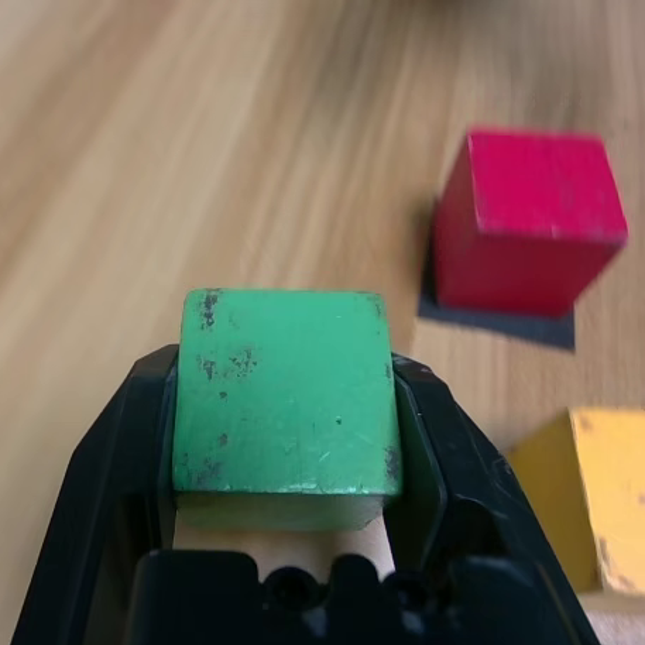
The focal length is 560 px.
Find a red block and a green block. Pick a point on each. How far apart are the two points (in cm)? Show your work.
Red block: pixel (529, 222), depth ≈ 14.6 cm
Green block: pixel (288, 436), depth ≈ 9.5 cm
Gap in the image plane ≈ 8.3 cm
Depth gap = 14.6 - 9.5 = 5.1 cm
Straight-line distance = √(gap in the image plane² + depth gap²) = √(8.3² + 5.1²) = 9.7 cm
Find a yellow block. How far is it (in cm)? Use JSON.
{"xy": [604, 473], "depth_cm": 11.4}
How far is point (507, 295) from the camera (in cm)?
16.9
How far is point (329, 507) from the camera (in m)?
0.10
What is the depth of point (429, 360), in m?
0.17
